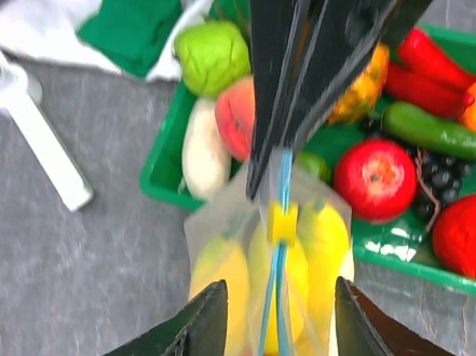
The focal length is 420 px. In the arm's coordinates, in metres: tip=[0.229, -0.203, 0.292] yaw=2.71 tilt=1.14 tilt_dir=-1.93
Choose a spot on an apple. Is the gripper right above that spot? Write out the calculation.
Apple: pixel (376, 174)
Going straight down, the gripper lands at: (323, 327)
Offset right in the image ≈ 0.054 m
Offset up in the image ≈ 0.129 m
Image right, in the arm's axes = (cos(yaw), sin(yaw)) = (cos(2.71), sin(2.71)) = (-0.908, 0.418)
Image up, in the arm's axes = (-sin(yaw), cos(yaw)) = (-0.418, -0.908)
Move = offset right * image right + offset up * image up = 0.054 * (-0.908, 0.418) + 0.129 * (-0.418, -0.908) = (-0.103, -0.095) m
Goal = tip + move = (0.229, -0.203) + (-0.103, -0.095) = (0.126, -0.298) m
Distance to move = sqrt((-0.103)^2 + (-0.095)^2) = 0.140 m
Lined up (within 0.02 m)? 0.140 >= 0.02, so no
